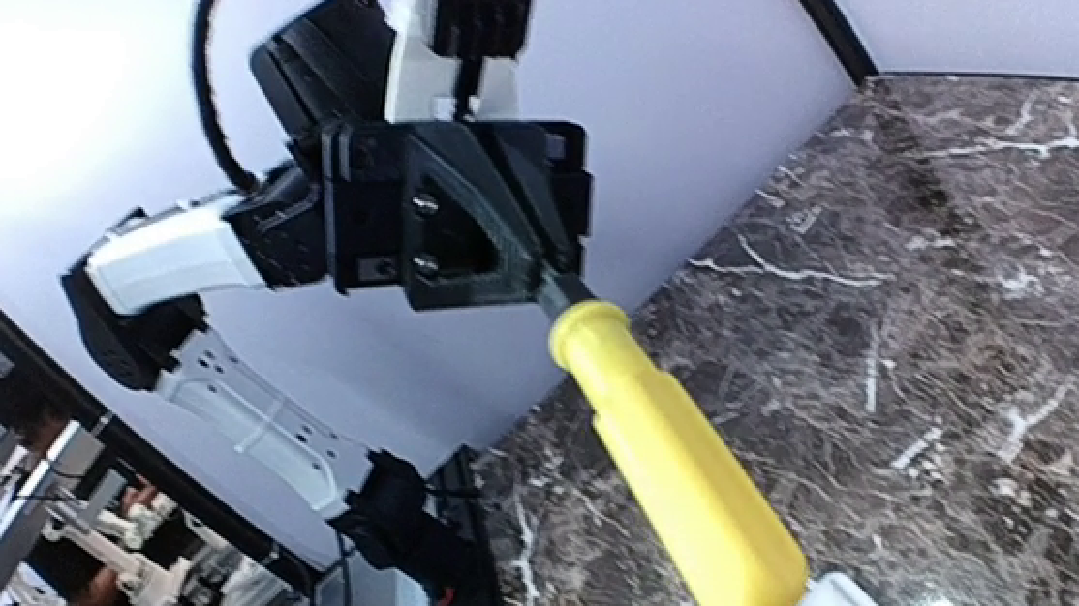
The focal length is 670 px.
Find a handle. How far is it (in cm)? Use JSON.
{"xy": [677, 463], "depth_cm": 11.1}
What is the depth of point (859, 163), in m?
0.608
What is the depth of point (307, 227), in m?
0.331
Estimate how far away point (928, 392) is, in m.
0.376
